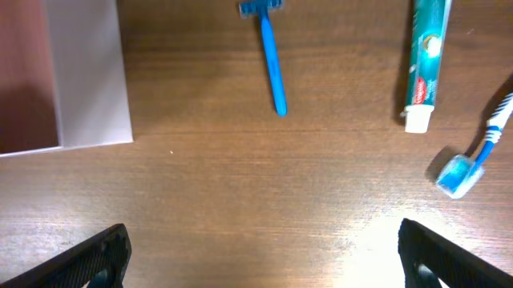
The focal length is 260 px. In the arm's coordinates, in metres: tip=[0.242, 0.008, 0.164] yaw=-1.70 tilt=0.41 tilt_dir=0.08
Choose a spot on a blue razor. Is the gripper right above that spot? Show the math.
Blue razor: pixel (250, 11)
Spot straight below the gripper: (270, 173)
Offset right in the image ≈ -0.020 m
Offset up in the image ≈ 0.161 m
Image right, in the arm's axes = (cos(yaw), sin(yaw)) = (cos(-1.70), sin(-1.70)) = (-0.129, -0.992)
Image up, in the arm's axes = (-sin(yaw), cos(yaw)) = (0.992, -0.129)
Move = offset right × image right + offset up × image up = -0.020 × (-0.129, -0.992) + 0.161 × (0.992, -0.129) = (0.162, -0.001) m
New position = tip + move = (0.242, 0.008) + (0.162, -0.001) = (0.404, 0.007) m
Length of the move = √(0.162² + (-0.001)²) = 0.162 m
Lined up (within 0.02 m)? 0.162 ≥ 0.02, so no
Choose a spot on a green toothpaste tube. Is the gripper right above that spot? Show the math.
Green toothpaste tube: pixel (435, 24)
Spot straight below the gripper: (270, 173)
Offset right in the image ≈ 0.146 m
Offset up in the image ≈ 0.137 m
Image right, in the arm's axes = (cos(yaw), sin(yaw)) = (cos(-1.70), sin(-1.70)) = (-0.129, -0.992)
Image up, in the arm's axes = (-sin(yaw), cos(yaw)) = (0.992, -0.129)
Move = offset right × image right + offset up × image up = 0.146 × (-0.129, -0.992) + 0.137 × (0.992, -0.129) = (0.117, -0.163) m
New position = tip + move = (0.242, 0.008) + (0.117, -0.163) = (0.359, -0.155) m
Length of the move = √(0.117² + (-0.163)²) = 0.201 m
Lined up (within 0.02 m)? 0.201 ≥ 0.02, so no
